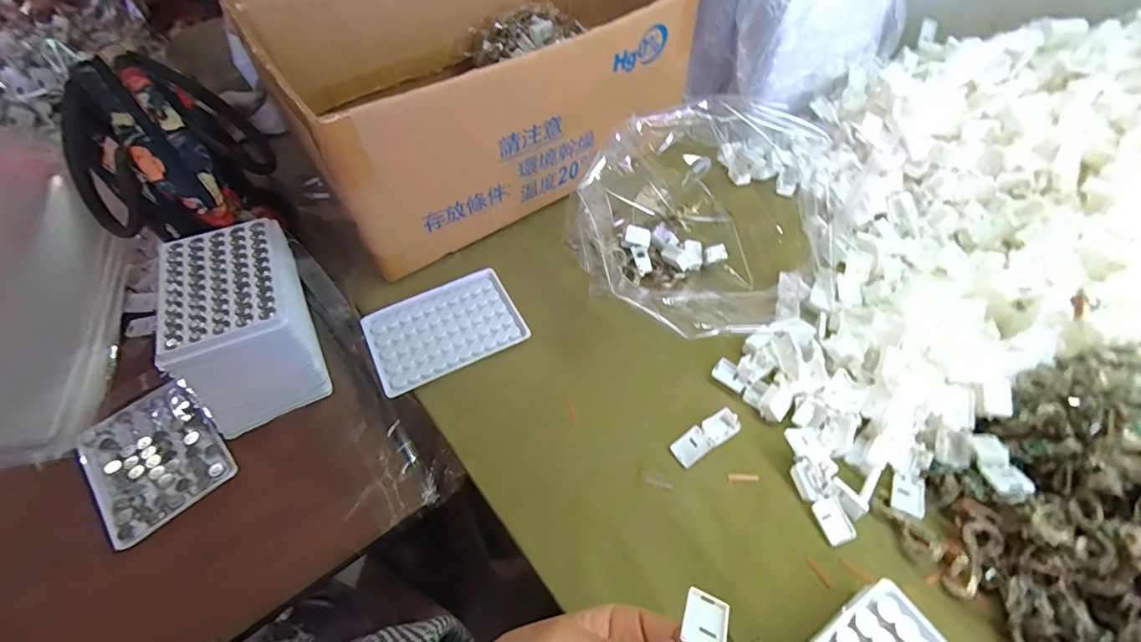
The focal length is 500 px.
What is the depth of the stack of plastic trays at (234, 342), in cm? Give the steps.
Opposite edges: (199, 234), (257, 428)
Real size ≈ 17.7 cm
Size in pixels = √((257 - 199)² + (428 - 234)²) = 202 px
Distance = focal length × real size / size in pixels = 500 × 17.7 / 202 = 43.8 cm
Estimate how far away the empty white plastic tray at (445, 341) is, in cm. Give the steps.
Opposite edges: (373, 362), (512, 301)
Real size ≈ 13.7 cm
Size in pixels = √((512 - 373)² + (362 - 301)²) = 152 px
Distance = focal length × real size / size in pixels = 500 × 13.7 / 152 = 45.1 cm
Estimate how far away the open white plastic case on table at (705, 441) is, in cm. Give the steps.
Opposite edges: (675, 459), (737, 414)
Real size ≈ 5.8 cm
Size in pixels = √((737 - 675)² + (459 - 414)²) = 77 px
Distance = focal length × real size / size in pixels = 500 × 5.8 / 77 = 37.7 cm
